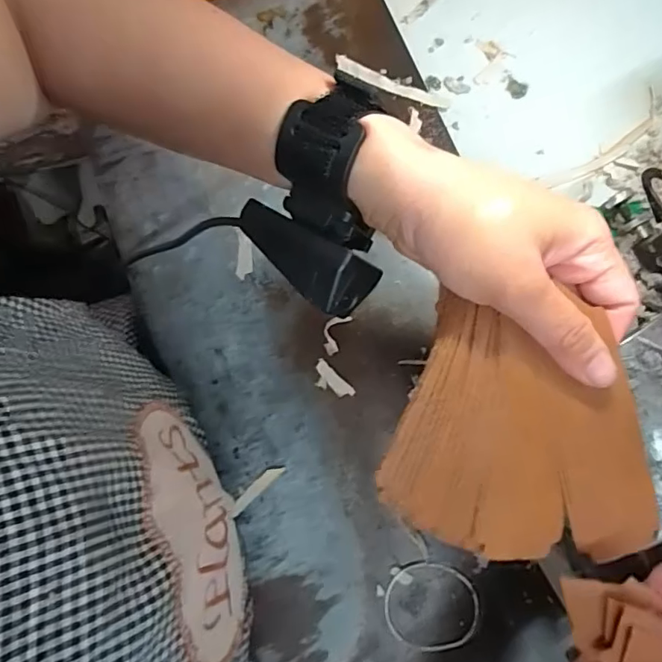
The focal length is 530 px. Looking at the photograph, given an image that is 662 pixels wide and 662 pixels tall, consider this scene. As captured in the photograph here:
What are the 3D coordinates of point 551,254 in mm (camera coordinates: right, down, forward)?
(89, -31, 197)

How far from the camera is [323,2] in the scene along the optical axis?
1.295 feet

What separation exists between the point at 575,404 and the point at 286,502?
0.219 meters

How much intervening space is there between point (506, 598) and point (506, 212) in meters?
0.266

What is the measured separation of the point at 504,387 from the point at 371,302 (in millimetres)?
180

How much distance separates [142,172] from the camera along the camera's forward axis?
0.399 meters

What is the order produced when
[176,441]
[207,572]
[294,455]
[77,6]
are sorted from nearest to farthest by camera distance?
[77,6], [207,572], [176,441], [294,455]

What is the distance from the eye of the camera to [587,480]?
0.210m

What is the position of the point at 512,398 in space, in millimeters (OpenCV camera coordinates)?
(72, 25, 203)

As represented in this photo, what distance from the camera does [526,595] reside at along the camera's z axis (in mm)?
344

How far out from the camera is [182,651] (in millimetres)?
250

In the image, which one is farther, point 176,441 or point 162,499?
point 176,441

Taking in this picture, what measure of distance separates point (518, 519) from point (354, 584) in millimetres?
180

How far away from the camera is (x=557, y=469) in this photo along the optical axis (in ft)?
0.682

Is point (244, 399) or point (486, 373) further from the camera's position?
point (244, 399)

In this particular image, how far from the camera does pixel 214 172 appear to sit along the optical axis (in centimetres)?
39.4

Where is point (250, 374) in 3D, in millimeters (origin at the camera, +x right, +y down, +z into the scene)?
(-51, 26, 378)

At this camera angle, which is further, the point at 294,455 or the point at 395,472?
the point at 294,455

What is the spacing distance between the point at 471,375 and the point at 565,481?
5.8 cm

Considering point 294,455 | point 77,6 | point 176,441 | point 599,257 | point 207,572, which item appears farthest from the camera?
point 294,455

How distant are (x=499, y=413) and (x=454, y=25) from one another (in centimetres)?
33.2

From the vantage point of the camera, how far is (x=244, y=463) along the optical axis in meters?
0.375

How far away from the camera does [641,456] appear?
213 mm
